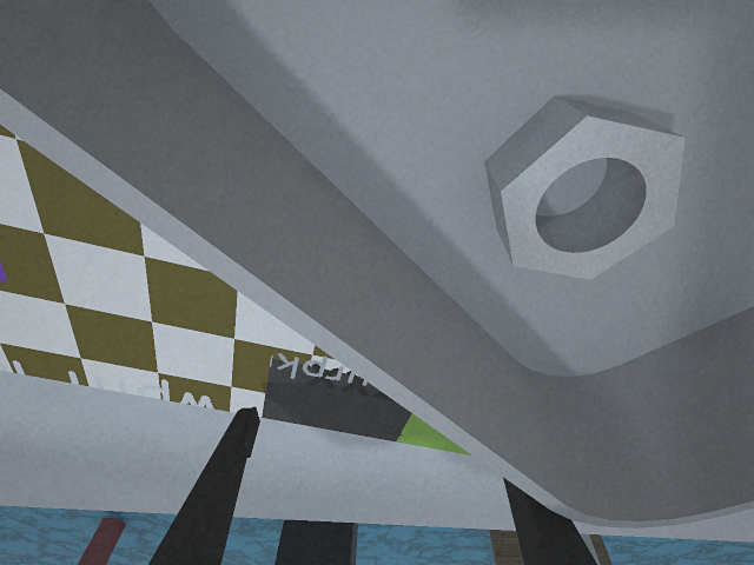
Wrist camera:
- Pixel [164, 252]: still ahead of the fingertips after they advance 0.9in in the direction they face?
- No.
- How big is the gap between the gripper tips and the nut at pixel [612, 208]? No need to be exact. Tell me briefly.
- 4in in a straight line.
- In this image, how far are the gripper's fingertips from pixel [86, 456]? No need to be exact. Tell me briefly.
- It's 6in.
